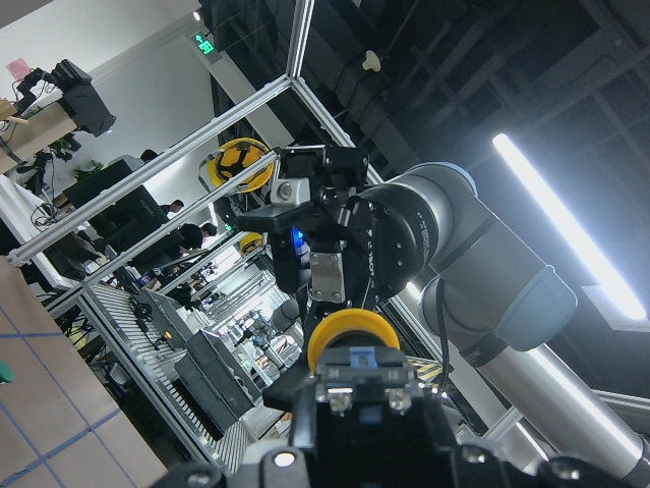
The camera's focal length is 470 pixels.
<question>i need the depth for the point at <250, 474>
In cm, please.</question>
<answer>10.4</answer>
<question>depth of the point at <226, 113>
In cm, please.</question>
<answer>127.9</answer>
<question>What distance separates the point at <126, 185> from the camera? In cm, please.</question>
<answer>122.0</answer>
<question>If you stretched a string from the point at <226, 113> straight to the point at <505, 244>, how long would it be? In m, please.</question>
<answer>1.026</answer>
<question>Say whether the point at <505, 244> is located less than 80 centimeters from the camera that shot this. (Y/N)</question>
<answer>Y.</answer>
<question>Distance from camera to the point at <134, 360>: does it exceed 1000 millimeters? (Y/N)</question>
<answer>Y.</answer>
